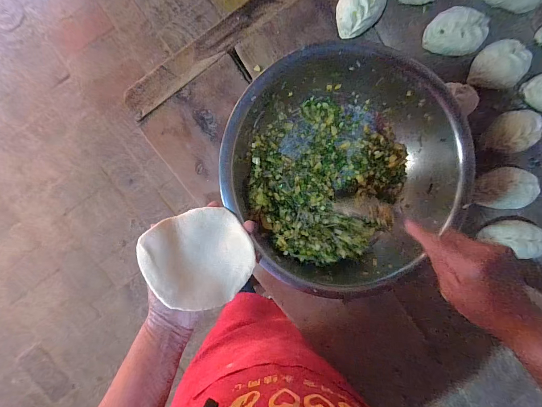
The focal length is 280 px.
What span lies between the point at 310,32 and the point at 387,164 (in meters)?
0.249

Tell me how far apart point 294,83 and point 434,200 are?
0.274 m

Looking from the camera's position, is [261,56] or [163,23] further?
[163,23]

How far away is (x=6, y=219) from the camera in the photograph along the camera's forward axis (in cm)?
108.2

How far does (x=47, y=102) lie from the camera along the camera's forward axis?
3.531ft

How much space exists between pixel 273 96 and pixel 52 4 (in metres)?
1.169

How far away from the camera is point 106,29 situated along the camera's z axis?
1050mm

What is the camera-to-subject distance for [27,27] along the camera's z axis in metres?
1.040

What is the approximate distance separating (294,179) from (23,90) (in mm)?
1206

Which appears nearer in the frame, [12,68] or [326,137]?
[326,137]

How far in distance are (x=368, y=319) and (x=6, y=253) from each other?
4.450ft

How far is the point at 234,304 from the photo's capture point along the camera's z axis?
73.1cm

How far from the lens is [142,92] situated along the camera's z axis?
0.453m

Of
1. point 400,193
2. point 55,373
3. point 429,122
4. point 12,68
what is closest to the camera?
point 429,122

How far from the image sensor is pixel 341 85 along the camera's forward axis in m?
0.441

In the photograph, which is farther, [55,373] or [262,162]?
[55,373]

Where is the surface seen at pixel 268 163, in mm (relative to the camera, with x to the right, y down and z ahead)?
(-4, -65, 458)

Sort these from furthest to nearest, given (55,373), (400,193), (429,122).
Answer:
(55,373) > (400,193) > (429,122)

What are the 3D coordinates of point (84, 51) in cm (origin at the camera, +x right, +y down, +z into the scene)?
(-69.3, -56.3, 104.7)

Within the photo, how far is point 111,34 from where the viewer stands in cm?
105.5

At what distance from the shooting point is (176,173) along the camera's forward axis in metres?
0.479

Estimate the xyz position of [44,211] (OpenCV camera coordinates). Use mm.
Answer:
(-882, 32, 1100)

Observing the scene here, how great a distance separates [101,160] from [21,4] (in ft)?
2.023
